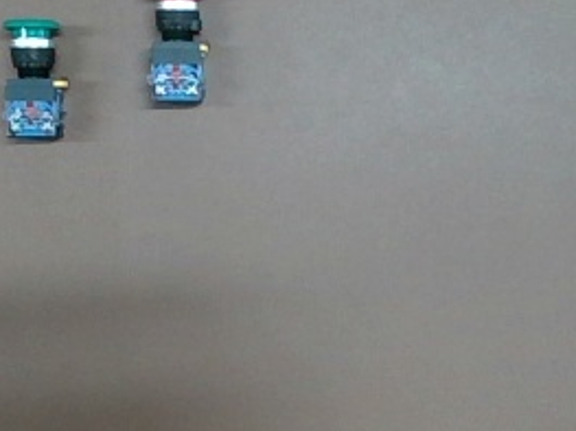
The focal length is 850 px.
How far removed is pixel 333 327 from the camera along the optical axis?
61.2 centimetres

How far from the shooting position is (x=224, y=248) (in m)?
0.606

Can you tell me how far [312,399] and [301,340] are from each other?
0.148 feet

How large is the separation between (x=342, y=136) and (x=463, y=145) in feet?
0.278

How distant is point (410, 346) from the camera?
61.5cm

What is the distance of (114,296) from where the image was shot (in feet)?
1.986

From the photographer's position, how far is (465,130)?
60.6cm

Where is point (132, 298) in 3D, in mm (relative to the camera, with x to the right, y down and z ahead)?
(-113, 61, 606)

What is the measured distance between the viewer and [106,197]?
601mm

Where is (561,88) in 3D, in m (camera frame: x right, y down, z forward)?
(0.190, -0.087, 0.606)

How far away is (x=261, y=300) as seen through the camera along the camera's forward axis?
60.9cm

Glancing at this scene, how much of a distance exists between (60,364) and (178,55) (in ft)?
0.778

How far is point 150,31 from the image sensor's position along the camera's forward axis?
59.5cm

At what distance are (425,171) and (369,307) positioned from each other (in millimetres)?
104

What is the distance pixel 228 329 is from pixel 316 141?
148 millimetres

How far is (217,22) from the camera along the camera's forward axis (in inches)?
23.47

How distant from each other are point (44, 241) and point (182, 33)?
0.578ft

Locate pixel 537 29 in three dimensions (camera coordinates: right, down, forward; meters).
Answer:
(0.171, -0.127, 0.603)
